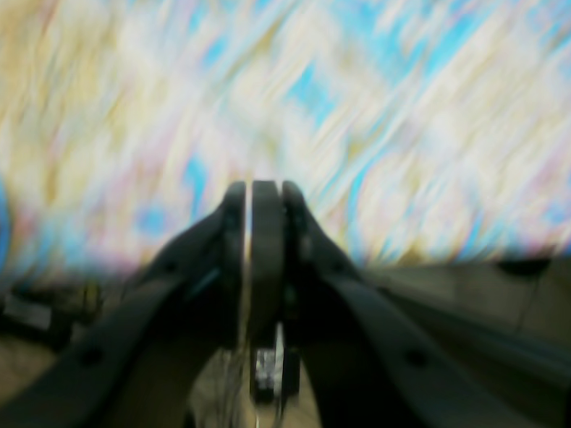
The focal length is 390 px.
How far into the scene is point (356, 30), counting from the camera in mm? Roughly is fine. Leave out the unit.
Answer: 220
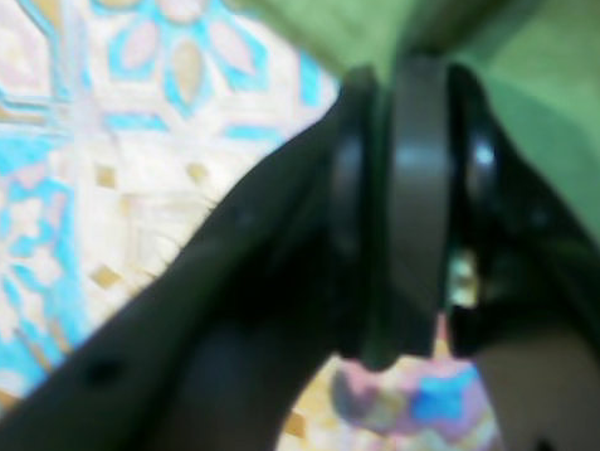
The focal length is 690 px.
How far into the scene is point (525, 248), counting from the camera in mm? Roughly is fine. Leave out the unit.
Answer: 78
